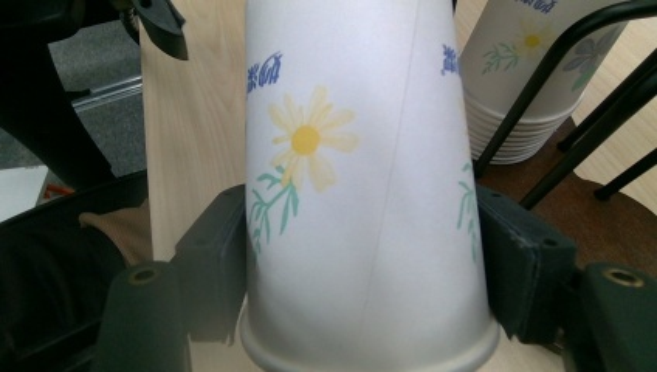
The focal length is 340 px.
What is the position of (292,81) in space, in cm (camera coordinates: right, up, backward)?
(-0.6, 1.8, -5.9)

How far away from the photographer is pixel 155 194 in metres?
0.240

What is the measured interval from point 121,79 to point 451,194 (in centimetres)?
153.4

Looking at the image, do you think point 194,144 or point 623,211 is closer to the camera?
point 623,211

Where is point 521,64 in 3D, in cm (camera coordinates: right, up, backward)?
(9.2, 5.8, -15.9)

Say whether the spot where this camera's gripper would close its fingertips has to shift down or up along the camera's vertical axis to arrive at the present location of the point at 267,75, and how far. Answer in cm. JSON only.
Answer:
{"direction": "up", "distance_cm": 2.7}

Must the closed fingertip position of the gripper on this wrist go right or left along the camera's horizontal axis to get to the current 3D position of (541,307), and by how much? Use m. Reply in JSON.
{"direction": "right", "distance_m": 0.031}

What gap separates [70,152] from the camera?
1.350 ft

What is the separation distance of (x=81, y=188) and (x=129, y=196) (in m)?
0.107

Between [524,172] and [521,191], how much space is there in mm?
15

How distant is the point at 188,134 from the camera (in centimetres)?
26.5

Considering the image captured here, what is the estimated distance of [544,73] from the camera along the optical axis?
13.8cm

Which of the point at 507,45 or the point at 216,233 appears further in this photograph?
the point at 507,45

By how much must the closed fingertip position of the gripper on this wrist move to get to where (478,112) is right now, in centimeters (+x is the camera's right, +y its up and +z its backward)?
(7.6, 4.8, -7.8)

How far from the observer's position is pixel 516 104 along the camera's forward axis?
0.157 m

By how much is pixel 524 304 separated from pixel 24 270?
33.9 centimetres

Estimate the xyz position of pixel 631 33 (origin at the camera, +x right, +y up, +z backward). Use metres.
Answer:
(0.258, 0.129, -0.285)

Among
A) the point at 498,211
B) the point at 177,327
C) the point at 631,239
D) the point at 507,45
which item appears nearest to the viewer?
the point at 177,327

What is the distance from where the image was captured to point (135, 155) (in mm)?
1110

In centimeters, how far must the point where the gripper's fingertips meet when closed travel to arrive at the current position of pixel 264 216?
5.4

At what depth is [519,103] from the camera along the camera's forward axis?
0.155m

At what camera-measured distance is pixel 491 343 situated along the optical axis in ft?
0.215

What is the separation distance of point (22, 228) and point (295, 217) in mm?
507

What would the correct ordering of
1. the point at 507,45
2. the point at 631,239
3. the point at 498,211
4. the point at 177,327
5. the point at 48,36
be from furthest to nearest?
the point at 48,36 > the point at 631,239 > the point at 507,45 > the point at 498,211 > the point at 177,327

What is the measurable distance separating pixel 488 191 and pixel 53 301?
311 millimetres

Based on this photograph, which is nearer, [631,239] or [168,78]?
[631,239]

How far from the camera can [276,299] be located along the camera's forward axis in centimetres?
6.2
